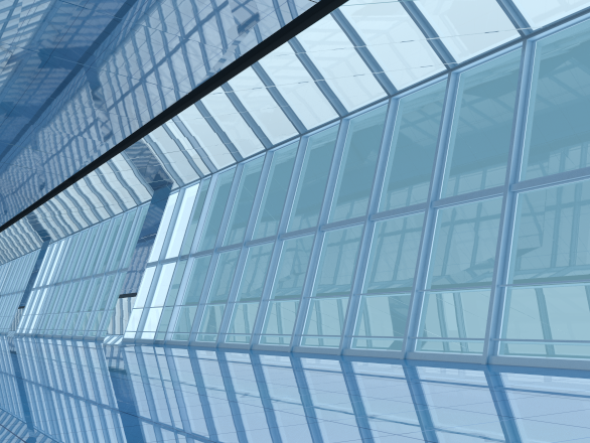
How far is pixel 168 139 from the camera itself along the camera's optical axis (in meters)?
15.5

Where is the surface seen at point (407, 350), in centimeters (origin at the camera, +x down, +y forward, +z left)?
(183, 1340, -167)

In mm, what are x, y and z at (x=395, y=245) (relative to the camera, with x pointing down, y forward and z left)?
(1005, 40880, -4654)

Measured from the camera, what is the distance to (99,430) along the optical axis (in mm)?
7102

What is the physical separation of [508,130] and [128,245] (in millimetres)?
23947

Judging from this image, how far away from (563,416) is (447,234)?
121 ft

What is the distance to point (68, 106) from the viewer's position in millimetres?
13093

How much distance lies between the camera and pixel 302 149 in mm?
19698

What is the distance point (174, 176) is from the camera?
76.7 feet

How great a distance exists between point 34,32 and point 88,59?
87cm

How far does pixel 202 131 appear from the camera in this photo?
15.4 meters

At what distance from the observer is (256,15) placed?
853cm

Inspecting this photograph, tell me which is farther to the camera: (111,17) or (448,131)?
(448,131)

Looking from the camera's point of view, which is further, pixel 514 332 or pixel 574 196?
pixel 574 196

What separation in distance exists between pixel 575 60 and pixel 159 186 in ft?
110

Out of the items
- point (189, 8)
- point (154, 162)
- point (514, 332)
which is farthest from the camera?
point (514, 332)

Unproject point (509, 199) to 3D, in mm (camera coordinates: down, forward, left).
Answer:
(-293, 12007, -2983)

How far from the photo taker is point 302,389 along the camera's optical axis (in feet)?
31.2

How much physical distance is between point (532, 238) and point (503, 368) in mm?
36881

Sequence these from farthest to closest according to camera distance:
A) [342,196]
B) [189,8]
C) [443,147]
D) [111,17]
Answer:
1. [342,196]
2. [443,147]
3. [111,17]
4. [189,8]

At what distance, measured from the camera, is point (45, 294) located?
42196 mm

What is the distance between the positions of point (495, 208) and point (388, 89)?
31546 mm
